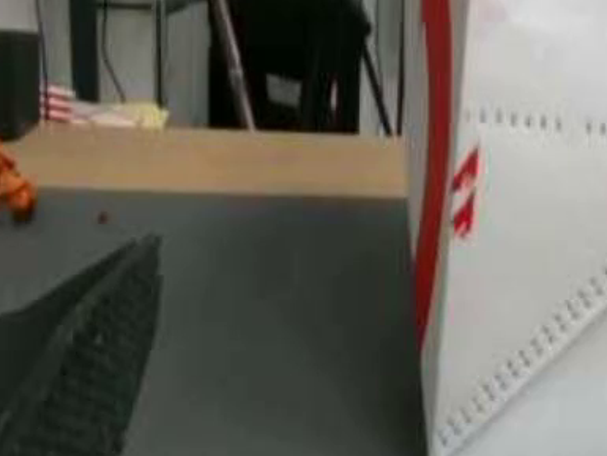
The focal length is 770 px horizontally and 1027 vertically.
In this image, the spot at (x=160, y=68) is behind the spot at (x=71, y=199) by roughly 1.468 m.
The direct distance between the spot at (x=79, y=59) and the spot at (x=491, y=117) works out to 1.295 m.
The spot at (x=79, y=59) appears at a camera distance of 1.431 m.
The spot at (x=232, y=8) is farther from the camera than the spot at (x=229, y=387) by 2.480 m.
From the viewpoint of this photo, the spot at (x=491, y=117) is 0.237 m away.
The vector from the spot at (x=160, y=68) to the spot at (x=71, y=199) has a length of 1.510 m.
The real-world distance between the spot at (x=185, y=444) and the spot at (x=229, y=387) is approximately 0.042 m.
